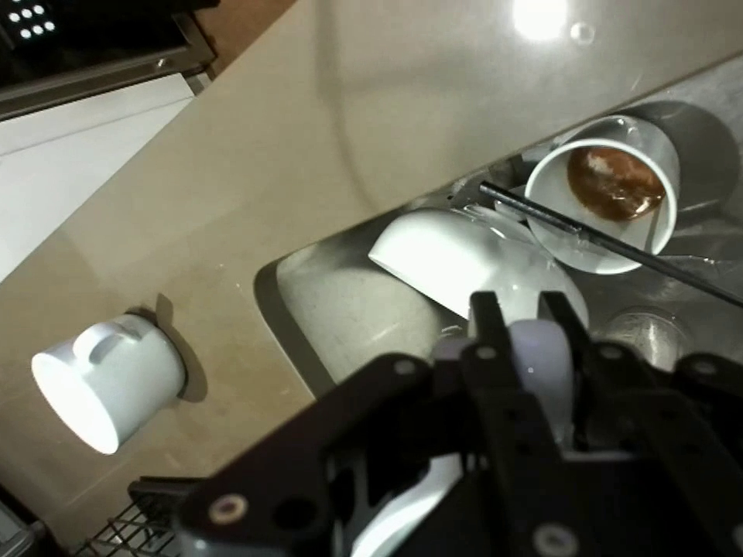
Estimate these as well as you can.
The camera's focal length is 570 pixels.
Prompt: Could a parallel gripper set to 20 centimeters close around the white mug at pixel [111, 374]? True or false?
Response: True

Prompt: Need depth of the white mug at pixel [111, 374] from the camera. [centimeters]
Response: 39.9 centimeters

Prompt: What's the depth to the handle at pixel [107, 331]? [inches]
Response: 15.4 inches

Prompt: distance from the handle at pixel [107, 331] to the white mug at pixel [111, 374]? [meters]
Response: 0.032 meters

